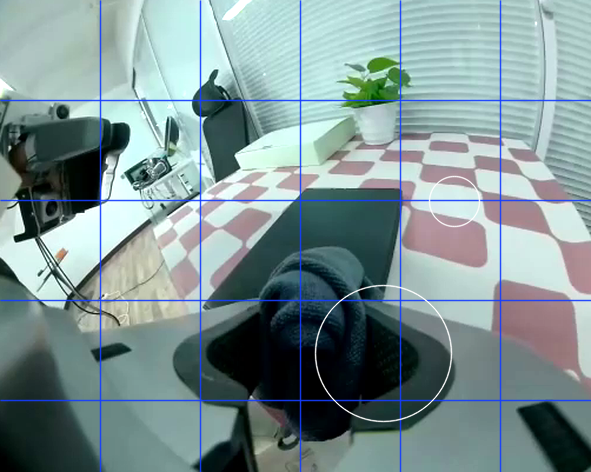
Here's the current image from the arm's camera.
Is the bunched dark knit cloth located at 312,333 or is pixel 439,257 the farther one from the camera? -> pixel 439,257
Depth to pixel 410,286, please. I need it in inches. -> 5.0
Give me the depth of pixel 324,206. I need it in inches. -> 9.0
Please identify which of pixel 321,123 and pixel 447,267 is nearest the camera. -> pixel 447,267
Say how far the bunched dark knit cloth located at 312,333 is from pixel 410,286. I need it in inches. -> 4.0
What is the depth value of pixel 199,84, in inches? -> 32.1
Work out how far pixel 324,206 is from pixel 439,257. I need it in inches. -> 5.7
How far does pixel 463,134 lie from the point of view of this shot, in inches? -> 11.3
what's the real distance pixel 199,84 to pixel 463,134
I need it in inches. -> 53.8
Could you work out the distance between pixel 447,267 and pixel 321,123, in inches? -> 20.7
